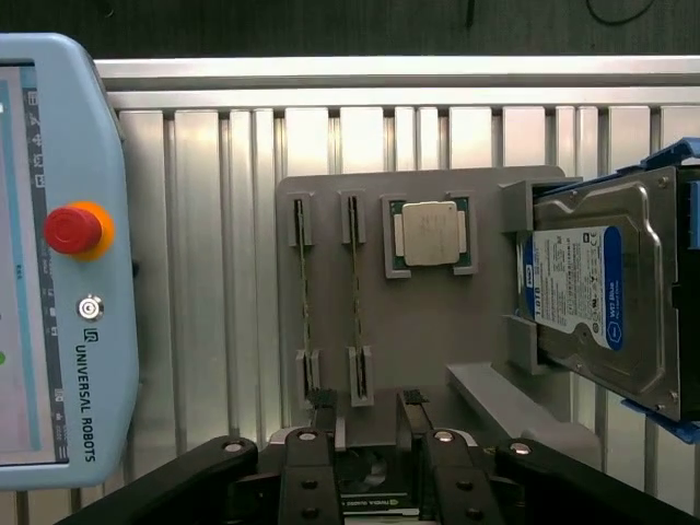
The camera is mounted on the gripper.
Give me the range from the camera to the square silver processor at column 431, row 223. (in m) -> It's roughly 0.295 m from the lens.
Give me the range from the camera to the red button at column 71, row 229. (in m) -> It's roughly 0.253 m from the lens.
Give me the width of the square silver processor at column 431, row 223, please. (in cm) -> About 3.8 cm across.
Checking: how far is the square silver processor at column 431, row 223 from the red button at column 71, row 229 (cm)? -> Straight line: 22.5 cm.
